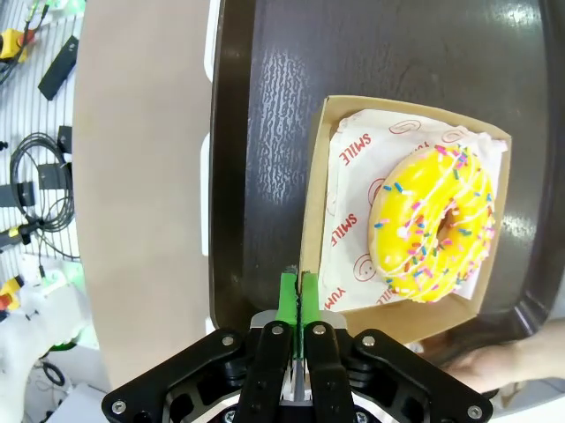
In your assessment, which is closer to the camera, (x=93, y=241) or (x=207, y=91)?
(x=207, y=91)

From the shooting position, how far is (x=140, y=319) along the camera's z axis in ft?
1.59

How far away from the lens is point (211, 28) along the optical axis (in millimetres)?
364

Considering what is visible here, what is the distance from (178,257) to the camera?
455 millimetres

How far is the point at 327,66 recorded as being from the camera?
1.239ft

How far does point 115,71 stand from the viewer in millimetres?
406

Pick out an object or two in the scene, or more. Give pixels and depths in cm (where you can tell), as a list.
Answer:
- yellow sprinkled donut (434, 225)
- dark tray (266, 53): 37.9 cm

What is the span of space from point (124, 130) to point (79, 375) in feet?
6.67

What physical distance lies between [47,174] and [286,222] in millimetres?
571

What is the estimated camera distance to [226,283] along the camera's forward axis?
0.44m

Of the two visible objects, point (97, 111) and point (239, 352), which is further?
point (97, 111)

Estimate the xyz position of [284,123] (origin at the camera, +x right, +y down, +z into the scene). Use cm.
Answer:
(0.2, -12.1, 39.8)

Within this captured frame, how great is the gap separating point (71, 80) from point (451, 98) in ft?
2.43

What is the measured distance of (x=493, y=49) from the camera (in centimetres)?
35.3

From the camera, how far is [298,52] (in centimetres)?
37.6

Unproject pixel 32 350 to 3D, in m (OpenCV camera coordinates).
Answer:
(-0.499, 0.264, 0.456)

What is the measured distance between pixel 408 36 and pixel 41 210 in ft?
2.70

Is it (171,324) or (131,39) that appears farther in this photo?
(171,324)
